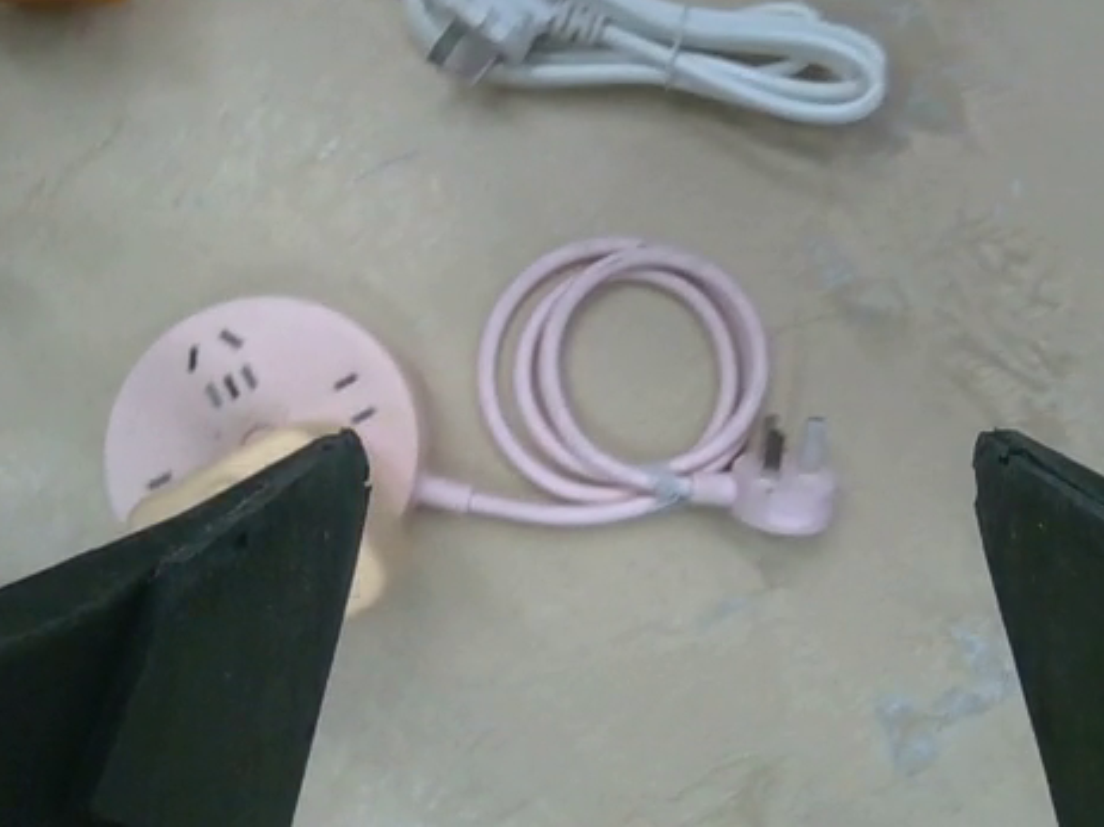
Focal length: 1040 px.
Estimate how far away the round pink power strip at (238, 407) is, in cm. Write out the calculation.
Actual size ≈ 9.9 cm
Opposite edges: (112, 409), (413, 406)
Size in pixels = √((413 − 112)² + (409 − 406)²) = 301 px
Depth = focal length × actual size ÷ size in pixels = 1040 × 9.9 ÷ 301 = 34.2 cm
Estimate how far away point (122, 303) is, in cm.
36.7
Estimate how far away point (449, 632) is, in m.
0.363
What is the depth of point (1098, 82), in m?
0.418
